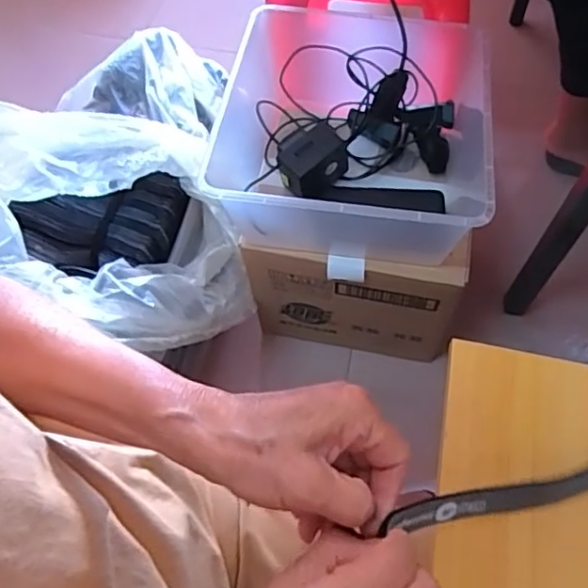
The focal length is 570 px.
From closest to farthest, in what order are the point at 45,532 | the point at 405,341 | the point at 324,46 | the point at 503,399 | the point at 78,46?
the point at 45,532 < the point at 503,399 < the point at 324,46 < the point at 405,341 < the point at 78,46

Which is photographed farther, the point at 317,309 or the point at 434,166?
the point at 317,309

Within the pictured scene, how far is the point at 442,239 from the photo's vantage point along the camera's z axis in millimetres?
594

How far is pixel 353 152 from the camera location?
0.76 meters

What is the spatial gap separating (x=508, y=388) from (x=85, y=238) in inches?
22.46

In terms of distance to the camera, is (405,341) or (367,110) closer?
(367,110)

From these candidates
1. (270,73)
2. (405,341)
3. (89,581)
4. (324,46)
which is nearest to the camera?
(89,581)

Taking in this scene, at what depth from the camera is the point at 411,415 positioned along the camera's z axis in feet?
3.03

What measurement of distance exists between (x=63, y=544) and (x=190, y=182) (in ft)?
1.86

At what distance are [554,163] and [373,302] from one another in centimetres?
58.7

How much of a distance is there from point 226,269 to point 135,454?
431mm

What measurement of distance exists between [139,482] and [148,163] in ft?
1.38

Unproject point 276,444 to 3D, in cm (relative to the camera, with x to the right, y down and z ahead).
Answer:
(-0.6, 6.6, 28.0)

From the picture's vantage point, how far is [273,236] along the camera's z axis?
2.189ft

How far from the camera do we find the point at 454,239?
59.1 cm

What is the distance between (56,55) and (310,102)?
156.1 cm

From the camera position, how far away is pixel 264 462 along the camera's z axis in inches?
10.89

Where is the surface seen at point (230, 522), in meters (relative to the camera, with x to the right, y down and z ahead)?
(-0.041, 0.157, 0.449)

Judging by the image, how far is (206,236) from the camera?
82.0 centimetres

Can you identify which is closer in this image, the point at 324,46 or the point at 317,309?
the point at 324,46

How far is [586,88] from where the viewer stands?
893mm

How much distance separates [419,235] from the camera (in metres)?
0.59

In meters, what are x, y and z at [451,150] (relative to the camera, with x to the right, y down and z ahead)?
(0.215, -0.197, 0.736)
